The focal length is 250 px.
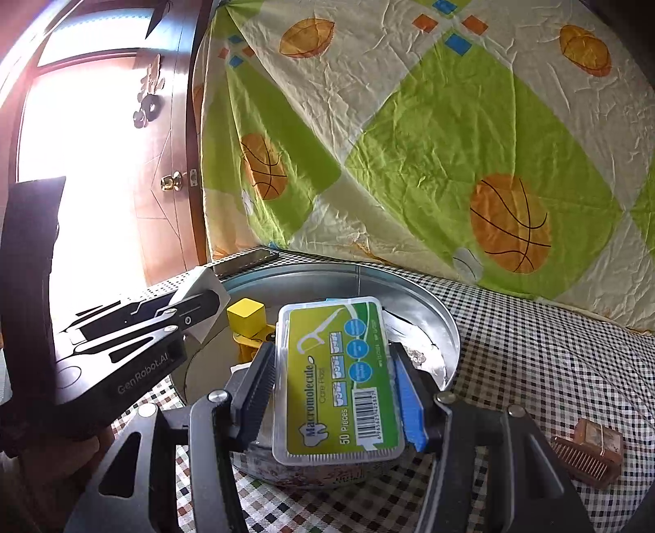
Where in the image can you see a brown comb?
[590,451]

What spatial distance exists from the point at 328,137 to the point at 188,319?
422 millimetres

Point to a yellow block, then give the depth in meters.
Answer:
[245,315], 0.226 meters

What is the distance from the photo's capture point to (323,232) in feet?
1.717

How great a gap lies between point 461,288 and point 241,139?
57.4 cm

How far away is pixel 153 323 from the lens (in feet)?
0.362

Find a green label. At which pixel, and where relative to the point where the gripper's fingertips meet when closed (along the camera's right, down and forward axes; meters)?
(337,376), offset (0.002, 0.002, -0.032)

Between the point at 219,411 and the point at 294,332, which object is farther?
the point at 294,332

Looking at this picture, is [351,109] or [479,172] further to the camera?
[351,109]

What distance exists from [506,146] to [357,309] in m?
0.366

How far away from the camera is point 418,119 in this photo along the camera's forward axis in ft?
1.063

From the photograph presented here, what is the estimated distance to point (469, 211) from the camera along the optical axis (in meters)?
0.348

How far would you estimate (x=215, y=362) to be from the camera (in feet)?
0.794

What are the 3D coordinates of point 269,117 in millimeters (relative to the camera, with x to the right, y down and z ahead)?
(-137, -369, 462)

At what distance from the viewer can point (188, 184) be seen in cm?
63.1

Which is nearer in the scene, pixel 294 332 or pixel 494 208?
pixel 294 332

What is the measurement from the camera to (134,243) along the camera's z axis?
1112mm

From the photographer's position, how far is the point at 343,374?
98mm

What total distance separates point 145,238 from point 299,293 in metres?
1.084

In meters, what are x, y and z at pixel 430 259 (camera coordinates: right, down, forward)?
(0.185, -0.042, 0.442)
